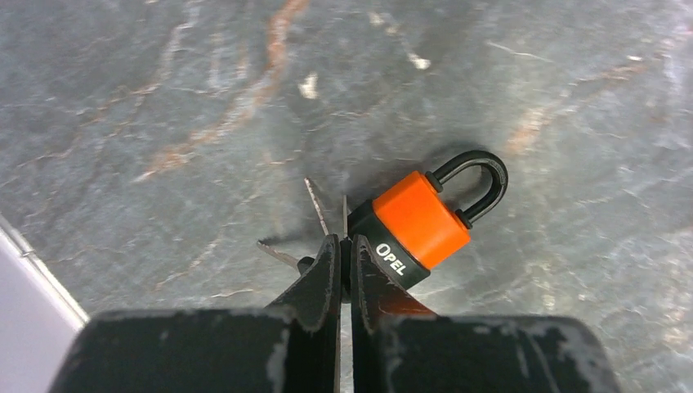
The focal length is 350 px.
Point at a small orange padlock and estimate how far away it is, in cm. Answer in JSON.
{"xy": [414, 232], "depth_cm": 15.0}
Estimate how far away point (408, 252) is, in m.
0.15
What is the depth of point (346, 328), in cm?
8.6
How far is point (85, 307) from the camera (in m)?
0.22
